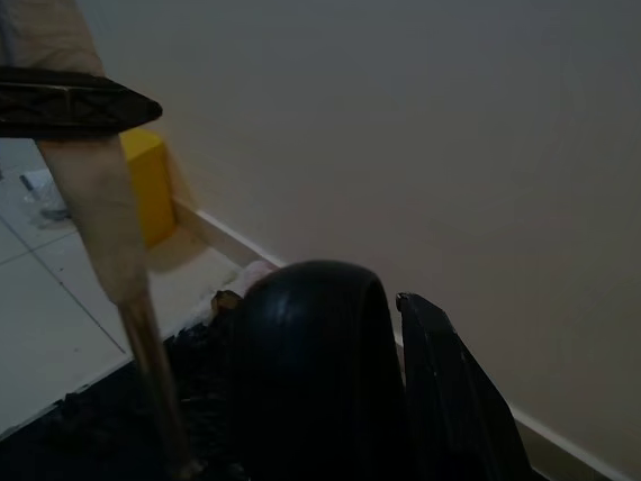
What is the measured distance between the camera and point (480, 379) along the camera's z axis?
0.253 ft

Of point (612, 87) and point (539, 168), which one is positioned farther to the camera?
point (539, 168)

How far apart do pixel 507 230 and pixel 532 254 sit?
35mm

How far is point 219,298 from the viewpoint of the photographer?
759mm

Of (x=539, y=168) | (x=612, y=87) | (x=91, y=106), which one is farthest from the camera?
(x=539, y=168)

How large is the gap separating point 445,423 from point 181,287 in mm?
912

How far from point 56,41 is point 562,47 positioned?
1.221 feet

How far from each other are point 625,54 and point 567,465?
0.51 m

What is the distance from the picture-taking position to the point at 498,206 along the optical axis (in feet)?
1.57

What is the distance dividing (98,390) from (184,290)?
239mm

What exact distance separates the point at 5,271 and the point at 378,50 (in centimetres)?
91.0

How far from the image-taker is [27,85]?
14.3 cm

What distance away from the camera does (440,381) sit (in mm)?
73

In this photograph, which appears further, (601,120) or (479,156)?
(479,156)

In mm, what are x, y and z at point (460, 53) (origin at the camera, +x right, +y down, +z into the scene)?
(134, -180, 429)

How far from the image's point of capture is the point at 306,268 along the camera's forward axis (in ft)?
0.31

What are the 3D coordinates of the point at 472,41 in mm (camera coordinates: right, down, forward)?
(142, -186, 415)

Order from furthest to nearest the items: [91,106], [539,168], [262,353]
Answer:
[539,168] → [91,106] → [262,353]

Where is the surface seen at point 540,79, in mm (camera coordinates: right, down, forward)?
(193, -141, 389)

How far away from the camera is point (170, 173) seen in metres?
1.00

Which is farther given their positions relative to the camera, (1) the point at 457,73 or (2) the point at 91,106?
(1) the point at 457,73

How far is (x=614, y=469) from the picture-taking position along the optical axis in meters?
0.55

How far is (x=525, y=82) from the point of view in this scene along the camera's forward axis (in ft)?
1.31
